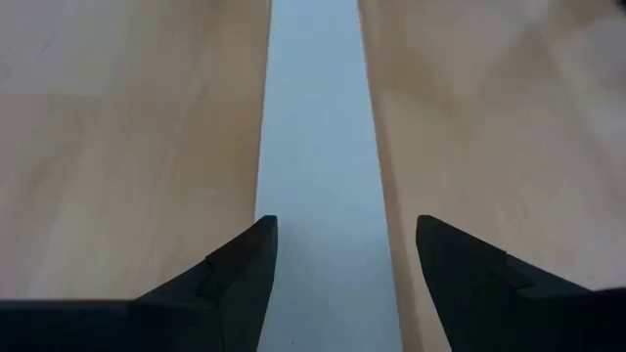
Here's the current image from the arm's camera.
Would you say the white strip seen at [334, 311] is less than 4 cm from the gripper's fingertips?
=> Yep
